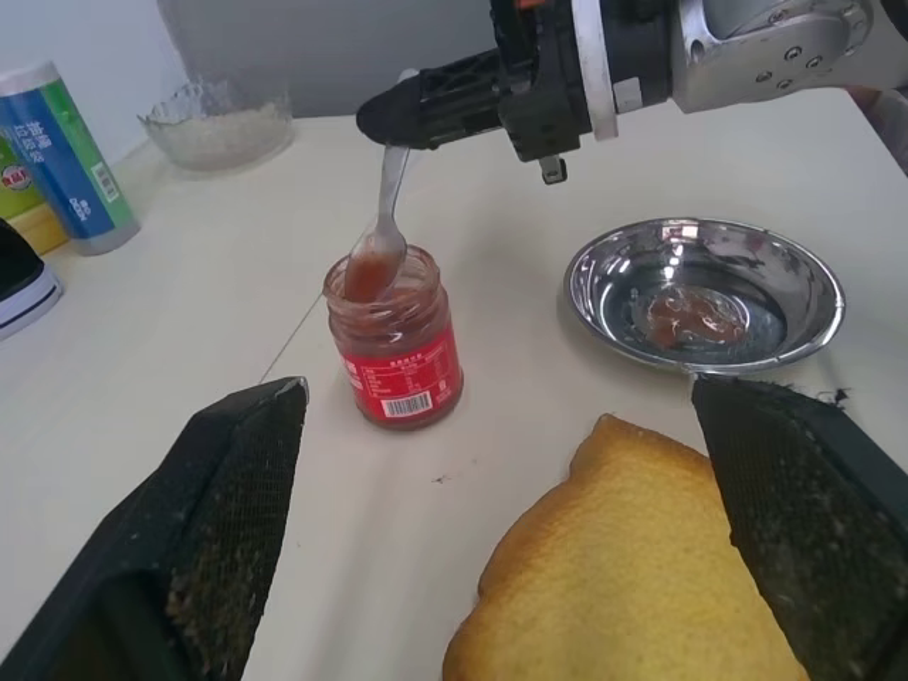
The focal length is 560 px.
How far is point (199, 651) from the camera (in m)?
0.06
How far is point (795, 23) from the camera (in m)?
0.18
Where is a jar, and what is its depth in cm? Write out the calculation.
Location: (395, 341)
Endpoints: (340, 351), (451, 330)
Size in the image = √((451 - 340)² + (351 - 330)²) = 113 px
True size ≈ 5.0 cm
Distance from the camera = focal length × true size / size in the image = 560 × 5.0 / 113 = 24.8 cm
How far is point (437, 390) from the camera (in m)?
0.26
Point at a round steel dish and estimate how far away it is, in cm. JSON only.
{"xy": [773, 297], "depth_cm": 29.7}
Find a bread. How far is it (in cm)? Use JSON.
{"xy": [619, 580], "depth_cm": 18.5}
